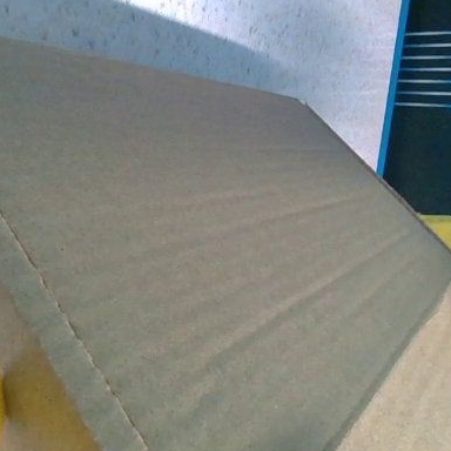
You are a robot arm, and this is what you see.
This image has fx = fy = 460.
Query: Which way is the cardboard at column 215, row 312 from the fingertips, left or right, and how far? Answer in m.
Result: Approximately 0.004 m left.
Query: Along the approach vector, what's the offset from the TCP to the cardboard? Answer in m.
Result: 0.026 m.
